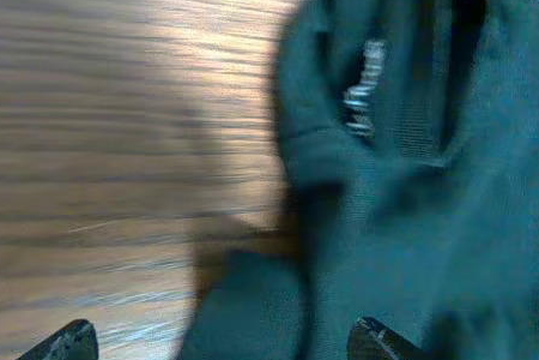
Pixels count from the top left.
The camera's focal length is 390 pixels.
Distance the end effector must still advance to draw even with the fabric near (449, 195)? 0.101 m
Say whether the arm needs to shift left or right to align with the fabric near (449, 195). Right
